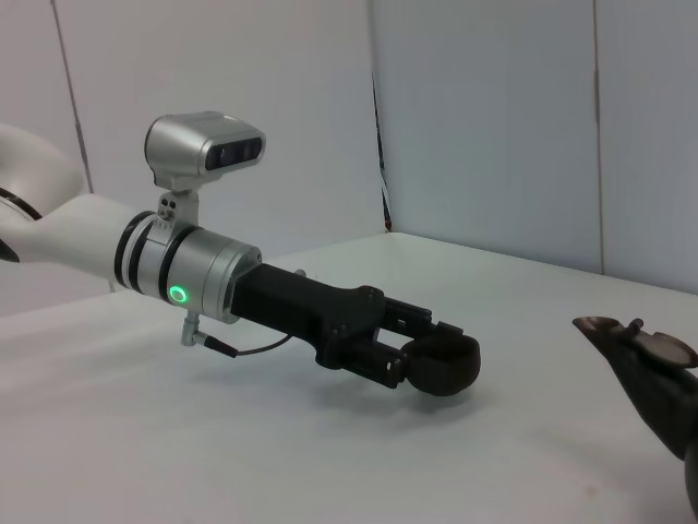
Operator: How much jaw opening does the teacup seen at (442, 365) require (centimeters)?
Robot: around 5.3 centimeters
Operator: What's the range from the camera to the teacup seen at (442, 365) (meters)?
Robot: around 0.408 meters
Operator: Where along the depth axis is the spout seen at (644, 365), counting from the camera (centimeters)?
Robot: around 29.4 centimeters
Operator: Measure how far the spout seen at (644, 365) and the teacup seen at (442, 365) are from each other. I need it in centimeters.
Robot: around 13.7 centimeters
